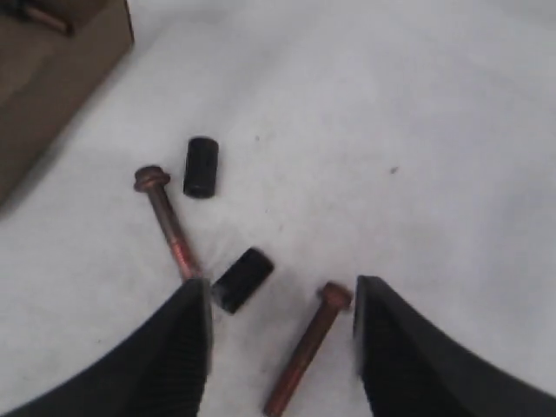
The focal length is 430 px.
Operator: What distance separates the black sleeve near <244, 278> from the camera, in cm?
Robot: Maybe 20.1 cm.
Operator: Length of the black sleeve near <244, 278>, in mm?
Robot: Estimated 32 mm.
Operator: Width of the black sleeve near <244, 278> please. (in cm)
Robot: Around 1.7 cm across.
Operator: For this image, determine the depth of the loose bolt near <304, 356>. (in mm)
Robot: It's roughly 196 mm from the lens.
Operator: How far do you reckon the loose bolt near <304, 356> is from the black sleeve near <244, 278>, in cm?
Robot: Looks like 4.4 cm.
